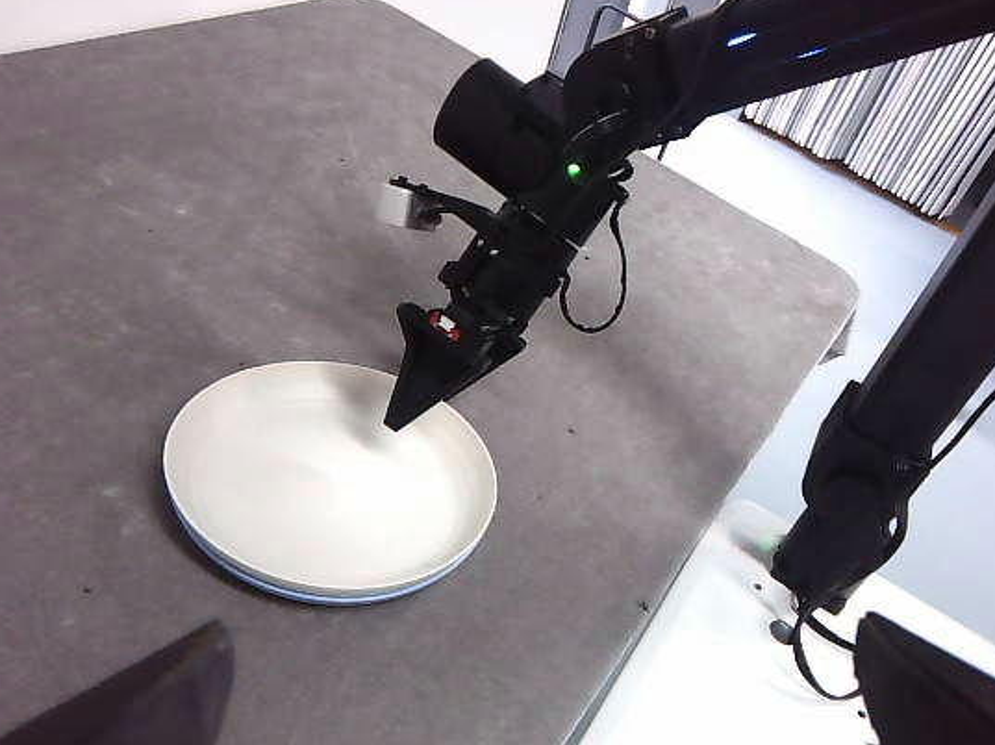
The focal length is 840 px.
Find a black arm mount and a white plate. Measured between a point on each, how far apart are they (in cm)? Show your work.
Black arm mount: at (553, 139), depth ≈ 49.4 cm
White plate: at (321, 506), depth ≈ 53.0 cm
Gap in the image plane ≈ 26.2 cm
Depth gap = 53.0 − 49.4 = 3.6 cm
Straight-line distance = √(gap in the image plane² + depth gap²) = √(26.2² + 3.6²) = 26.4 cm
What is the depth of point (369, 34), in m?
1.069
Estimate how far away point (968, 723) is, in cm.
9.3
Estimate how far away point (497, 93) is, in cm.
48.5
